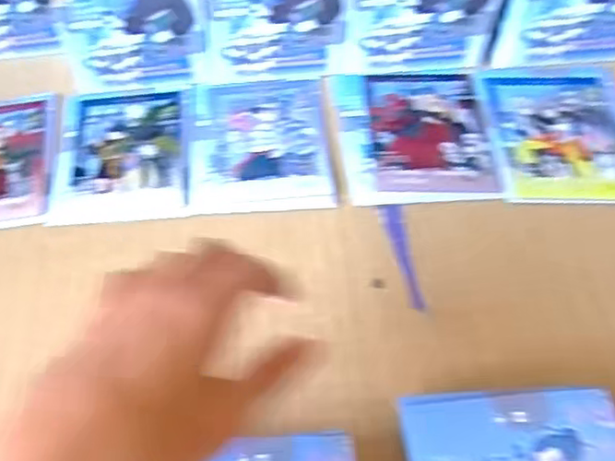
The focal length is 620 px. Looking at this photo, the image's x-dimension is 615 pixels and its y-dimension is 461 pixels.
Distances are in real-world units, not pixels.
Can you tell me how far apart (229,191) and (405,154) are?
0.456ft

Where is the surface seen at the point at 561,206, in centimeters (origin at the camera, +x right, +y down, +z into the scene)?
(17.5, -1.8, 47.4)

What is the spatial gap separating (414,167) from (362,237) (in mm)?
74

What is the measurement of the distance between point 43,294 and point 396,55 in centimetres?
34.2

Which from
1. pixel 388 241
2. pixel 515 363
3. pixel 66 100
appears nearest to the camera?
pixel 515 363

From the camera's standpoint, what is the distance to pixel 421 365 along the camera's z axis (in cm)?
40.8

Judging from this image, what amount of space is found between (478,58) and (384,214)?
18.2 cm

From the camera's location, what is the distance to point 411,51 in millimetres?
534

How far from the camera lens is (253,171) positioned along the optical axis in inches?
19.04

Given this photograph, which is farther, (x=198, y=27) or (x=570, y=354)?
(x=198, y=27)

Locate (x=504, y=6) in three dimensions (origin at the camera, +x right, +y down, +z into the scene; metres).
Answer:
(0.153, -0.178, 0.519)

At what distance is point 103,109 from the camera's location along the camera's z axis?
0.515 meters

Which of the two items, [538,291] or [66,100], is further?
[66,100]

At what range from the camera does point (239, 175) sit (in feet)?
1.576

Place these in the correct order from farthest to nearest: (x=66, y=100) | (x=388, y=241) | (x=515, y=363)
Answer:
(x=66, y=100), (x=388, y=241), (x=515, y=363)

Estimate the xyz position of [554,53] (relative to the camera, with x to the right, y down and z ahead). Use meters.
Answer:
(0.200, -0.147, 0.550)

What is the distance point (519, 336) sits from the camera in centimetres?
41.9

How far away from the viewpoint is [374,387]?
1.307 feet

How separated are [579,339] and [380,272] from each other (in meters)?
0.125

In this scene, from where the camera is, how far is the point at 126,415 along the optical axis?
212 mm

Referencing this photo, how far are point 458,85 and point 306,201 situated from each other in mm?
177

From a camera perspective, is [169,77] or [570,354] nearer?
[570,354]

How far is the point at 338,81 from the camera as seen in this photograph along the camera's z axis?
0.541m
